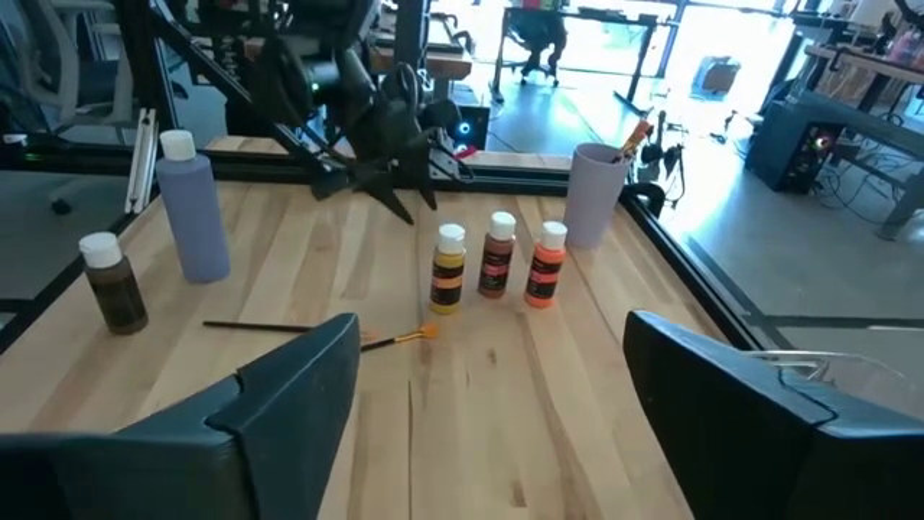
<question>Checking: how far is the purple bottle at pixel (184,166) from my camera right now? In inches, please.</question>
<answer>17.9 in</answer>
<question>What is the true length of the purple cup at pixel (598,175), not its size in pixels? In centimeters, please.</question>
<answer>14.2 cm</answer>
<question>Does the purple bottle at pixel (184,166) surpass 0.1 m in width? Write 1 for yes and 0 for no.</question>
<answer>0</answer>
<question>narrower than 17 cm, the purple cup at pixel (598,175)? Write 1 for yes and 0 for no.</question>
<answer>1</answer>
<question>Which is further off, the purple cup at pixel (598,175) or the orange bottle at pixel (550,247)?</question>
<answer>the purple cup</answer>
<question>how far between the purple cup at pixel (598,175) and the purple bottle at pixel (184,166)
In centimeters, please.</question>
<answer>47.4 cm</answer>
